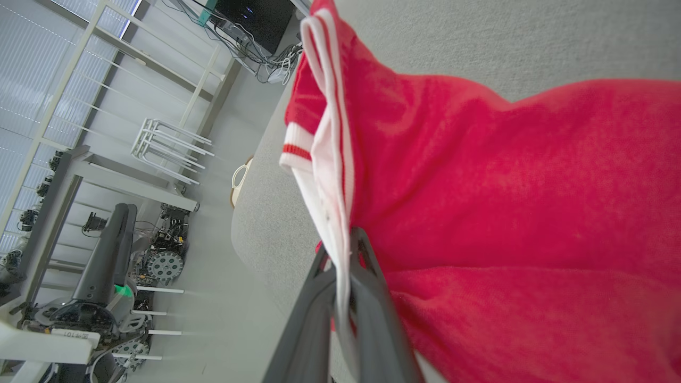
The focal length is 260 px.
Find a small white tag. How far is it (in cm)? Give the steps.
Location: (60, 331)
Opposite edges: (61, 328), (98, 341)
Span in the image = √((98 − 61)² + (341 − 328)²) = 39 px
True span ≈ 2.8 cm
Distance = focal length × true span ÷ span in the image = 260 × 2.8 ÷ 39 = 18.7 cm
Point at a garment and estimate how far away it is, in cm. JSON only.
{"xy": [512, 198], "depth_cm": 12.7}
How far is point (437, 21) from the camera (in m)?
0.239
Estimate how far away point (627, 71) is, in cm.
11.7
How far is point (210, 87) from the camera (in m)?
2.276
